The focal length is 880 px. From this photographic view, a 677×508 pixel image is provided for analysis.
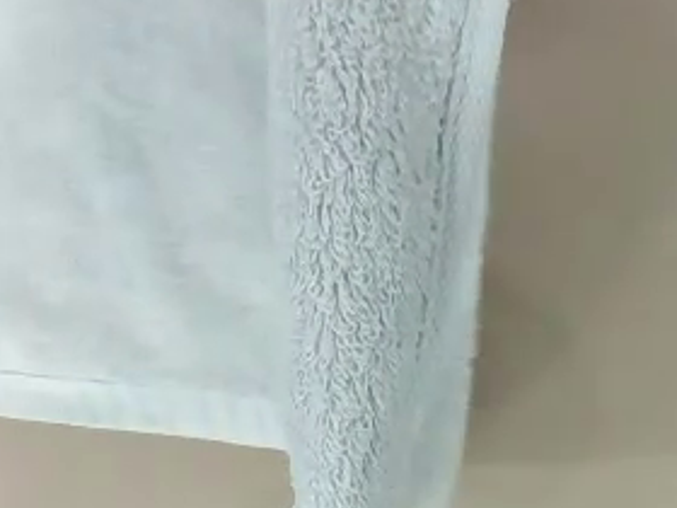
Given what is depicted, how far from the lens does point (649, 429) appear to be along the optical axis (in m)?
0.242

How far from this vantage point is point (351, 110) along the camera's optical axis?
0.436ft

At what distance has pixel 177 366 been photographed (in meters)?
0.270

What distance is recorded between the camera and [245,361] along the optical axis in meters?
0.265

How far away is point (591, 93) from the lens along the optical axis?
0.222 meters

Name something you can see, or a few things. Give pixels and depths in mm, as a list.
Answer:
- white towel [59, 153]: 259 mm

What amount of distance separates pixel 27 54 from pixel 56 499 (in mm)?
156

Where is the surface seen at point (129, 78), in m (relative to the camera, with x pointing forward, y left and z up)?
(0.248, 0.060, 0.052)

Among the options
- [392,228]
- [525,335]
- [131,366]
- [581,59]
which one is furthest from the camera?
[131,366]

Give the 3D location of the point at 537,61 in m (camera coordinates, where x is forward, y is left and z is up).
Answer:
(0.223, -0.052, 0.051)

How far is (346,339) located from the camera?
5.38 inches

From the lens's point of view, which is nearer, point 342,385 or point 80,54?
point 342,385

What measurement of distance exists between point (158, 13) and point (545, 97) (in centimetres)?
10.9

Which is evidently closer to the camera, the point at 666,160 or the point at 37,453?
the point at 666,160

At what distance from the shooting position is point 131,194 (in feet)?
0.846

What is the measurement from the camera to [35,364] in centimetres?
28.2

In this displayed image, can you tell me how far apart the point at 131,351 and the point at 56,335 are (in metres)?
0.028
